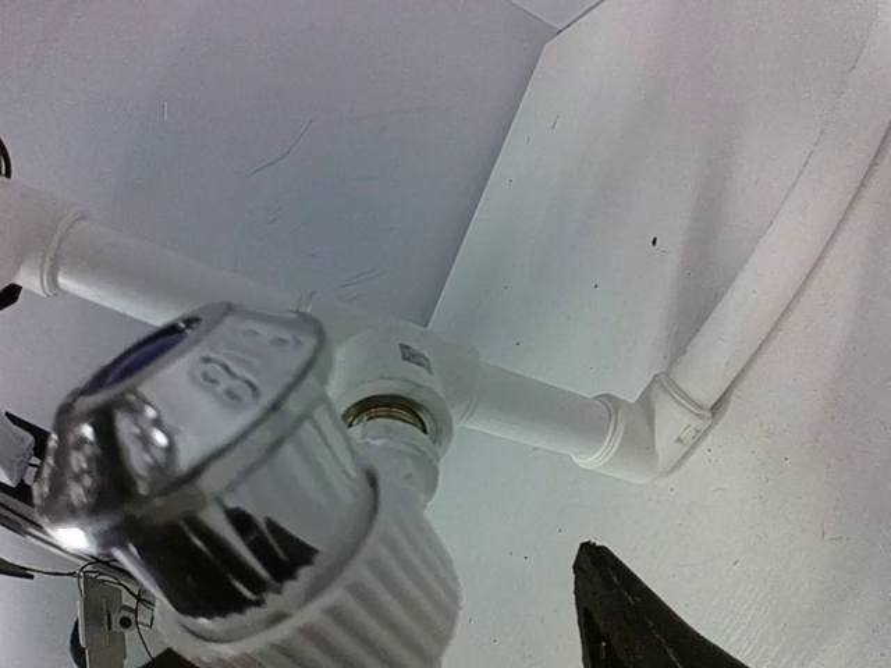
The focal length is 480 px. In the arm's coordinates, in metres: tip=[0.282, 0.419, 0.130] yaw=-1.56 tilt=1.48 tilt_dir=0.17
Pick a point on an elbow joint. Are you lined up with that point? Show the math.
Elbow joint: pixel (655, 425)
Where the gripper would land, going straight down: (754, 604)
Error right in the picture ~ 0.002 m
Error up in the picture ~ 0.083 m
Picture right, in the arm's axes = (cos(yaw), sin(yaw)) = (cos(-1.56), sin(-1.56)) = (0.011, -1.000)
Picture up, in the arm's axes = (-sin(yaw), cos(yaw)) = (1.000, 0.011)
Move = error right * picture right + error up * picture up = 0.002 * (0.011, -1.000) + 0.083 * (1.000, 0.011) = (0.083, -0.001) m
New position = tip + move = (0.282, 0.419) + (0.083, -0.001) = (0.365, 0.418) m
Length of the move = sqrt(0.083**2 + (-0.001)**2) = 0.083 m
Lined up (within 0.02 m)? 0.083 >= 0.02, so no
